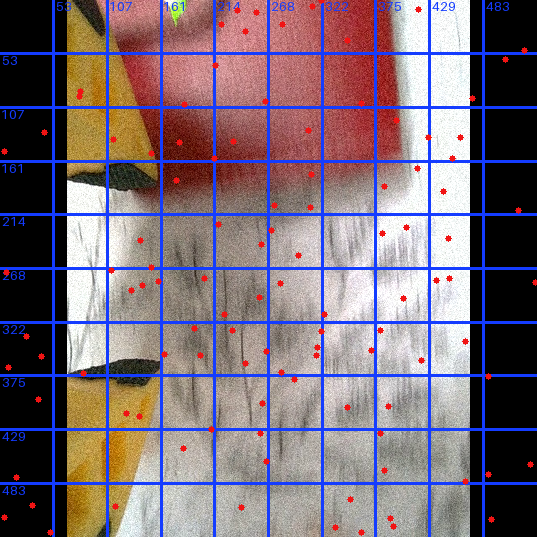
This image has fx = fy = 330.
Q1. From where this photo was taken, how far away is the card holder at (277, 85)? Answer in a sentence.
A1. The depth of the card holder at (277, 85) is 8.4 centimeters.

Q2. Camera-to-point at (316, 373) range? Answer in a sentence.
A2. Along the camera's viewing axis, the point at (316, 373) is 10.1 centimeters out.

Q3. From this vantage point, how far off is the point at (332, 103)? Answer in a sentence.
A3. The point at (332, 103) lies at roughly 8.2 centimeters from the camera.

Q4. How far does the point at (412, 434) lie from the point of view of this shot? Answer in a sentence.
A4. Looking through the camera, the point at (412, 434) is about 9.8 centimeters away.

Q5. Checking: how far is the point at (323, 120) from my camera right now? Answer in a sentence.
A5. The estimated depth of the point at (323, 120) from the camera is 8.3 centimeters.

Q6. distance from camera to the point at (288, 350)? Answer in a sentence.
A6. The camera is separated from the point at (288, 350) by 10.2 centimeters.

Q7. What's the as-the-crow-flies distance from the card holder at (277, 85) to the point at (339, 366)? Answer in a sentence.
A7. The distance from the card holder at (277, 85) to the point at (339, 366) is 8.1 centimeters.

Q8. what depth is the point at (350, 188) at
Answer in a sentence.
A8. The range from the camera to the point at (350, 188) is 9.5 centimeters.

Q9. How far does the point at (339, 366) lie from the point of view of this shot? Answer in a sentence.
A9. The z-distance from the camera to the point at (339, 366) is 10.0 centimeters.

